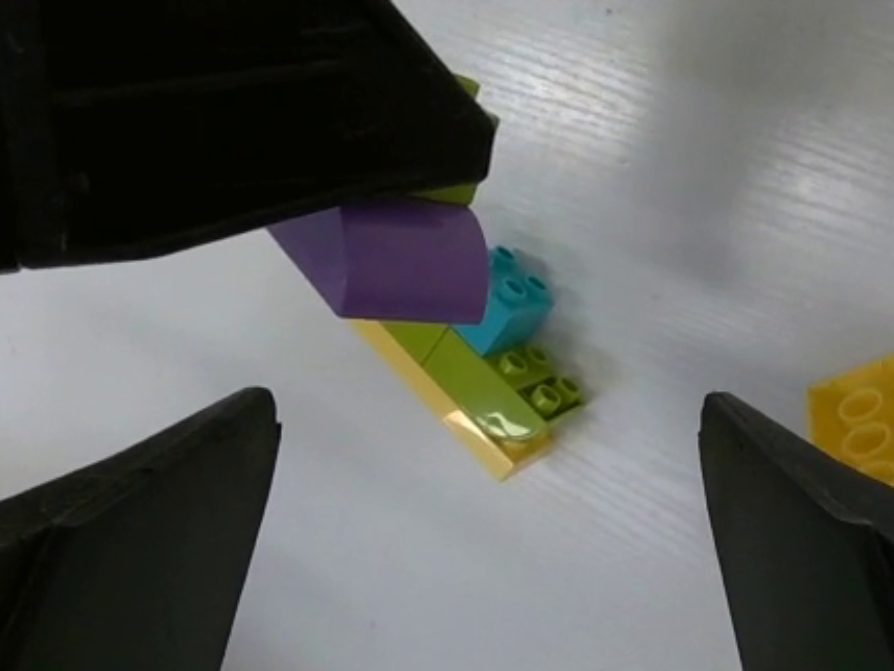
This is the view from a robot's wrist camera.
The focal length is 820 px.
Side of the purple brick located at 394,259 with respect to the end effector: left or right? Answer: Left.
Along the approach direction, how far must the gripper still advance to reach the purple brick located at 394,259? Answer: It's 1.9 centimetres.
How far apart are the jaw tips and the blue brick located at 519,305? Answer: Distance is 12.6 centimetres.
